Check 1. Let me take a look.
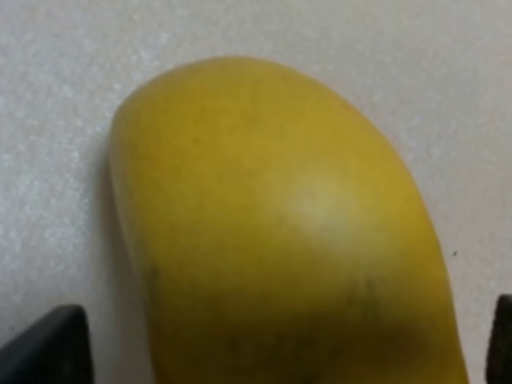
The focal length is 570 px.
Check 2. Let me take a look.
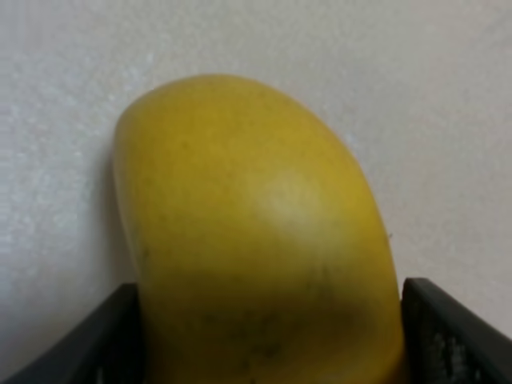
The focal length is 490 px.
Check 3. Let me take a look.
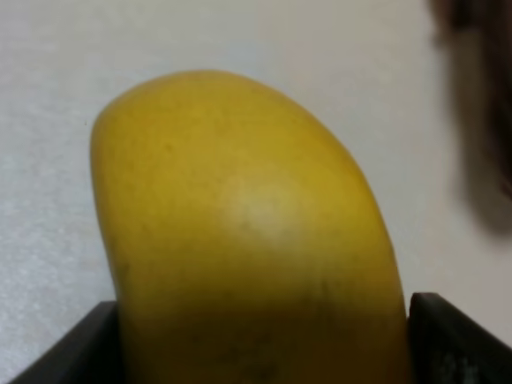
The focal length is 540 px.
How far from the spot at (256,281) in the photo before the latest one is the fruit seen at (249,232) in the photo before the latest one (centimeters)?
0.9 cm
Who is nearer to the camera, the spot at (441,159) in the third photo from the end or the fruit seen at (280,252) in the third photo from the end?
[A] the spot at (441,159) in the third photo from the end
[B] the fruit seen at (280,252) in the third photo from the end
[B]
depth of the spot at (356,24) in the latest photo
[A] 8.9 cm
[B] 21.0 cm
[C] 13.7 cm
[B]
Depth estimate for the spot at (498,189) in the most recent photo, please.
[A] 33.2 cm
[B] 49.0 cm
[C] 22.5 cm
[C]
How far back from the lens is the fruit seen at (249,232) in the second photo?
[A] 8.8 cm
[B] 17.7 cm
[A]
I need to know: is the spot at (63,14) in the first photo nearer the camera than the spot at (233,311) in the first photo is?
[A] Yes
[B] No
[B]
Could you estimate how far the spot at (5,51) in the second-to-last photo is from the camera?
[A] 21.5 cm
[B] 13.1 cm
[B]
